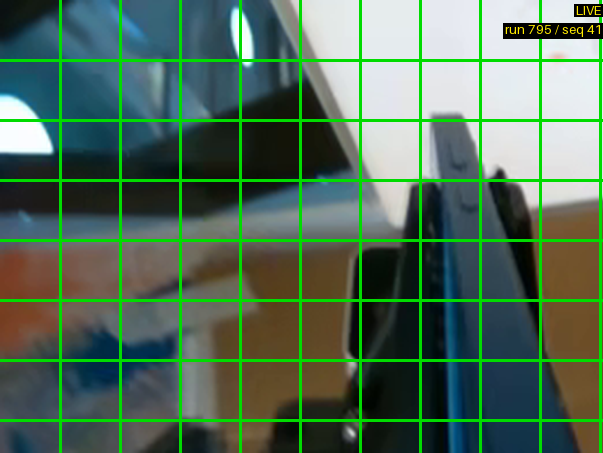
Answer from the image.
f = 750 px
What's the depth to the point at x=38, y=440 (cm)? 102.1 centimetres.
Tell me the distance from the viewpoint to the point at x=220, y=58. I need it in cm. 68.4 centimetres.
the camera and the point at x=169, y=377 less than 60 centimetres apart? No.
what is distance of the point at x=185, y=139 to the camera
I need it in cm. 84.3 centimetres.
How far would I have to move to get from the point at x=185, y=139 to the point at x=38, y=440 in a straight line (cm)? 45.4 centimetres.
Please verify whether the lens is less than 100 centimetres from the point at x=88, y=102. Yes.
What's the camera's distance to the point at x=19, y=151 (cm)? 87.9 centimetres.
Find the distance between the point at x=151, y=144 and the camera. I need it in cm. 85.7 centimetres.
